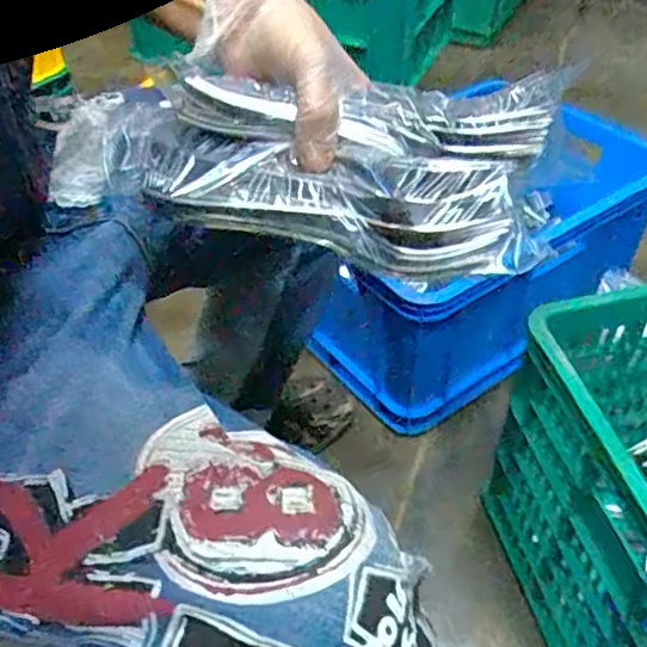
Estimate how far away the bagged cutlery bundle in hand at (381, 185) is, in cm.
39.8
